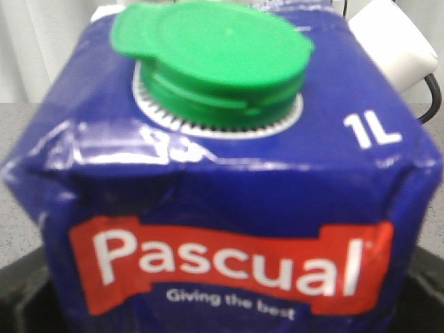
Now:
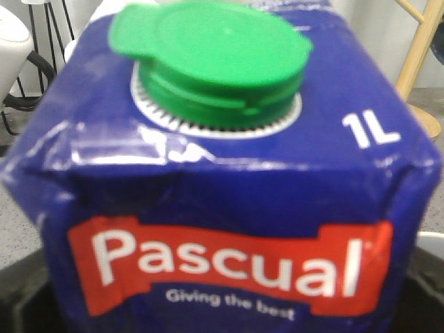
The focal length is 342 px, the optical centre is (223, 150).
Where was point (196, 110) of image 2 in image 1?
moved
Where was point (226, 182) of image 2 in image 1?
moved
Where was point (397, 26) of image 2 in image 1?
out of view
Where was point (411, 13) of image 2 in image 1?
out of view
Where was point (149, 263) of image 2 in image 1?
moved
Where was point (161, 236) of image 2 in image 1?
moved
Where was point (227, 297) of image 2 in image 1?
moved
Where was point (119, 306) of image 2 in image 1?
on the gripper
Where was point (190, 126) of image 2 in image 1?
moved
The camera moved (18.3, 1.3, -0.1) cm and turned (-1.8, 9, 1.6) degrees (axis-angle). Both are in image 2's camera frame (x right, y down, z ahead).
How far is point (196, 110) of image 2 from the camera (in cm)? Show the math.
In image 1: it moved, so can't triangulate
Estimated depth ≈ 5.3 cm
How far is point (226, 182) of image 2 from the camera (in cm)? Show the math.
In image 1: it moved, so can't triangulate
Estimated depth ≈ 5.0 cm
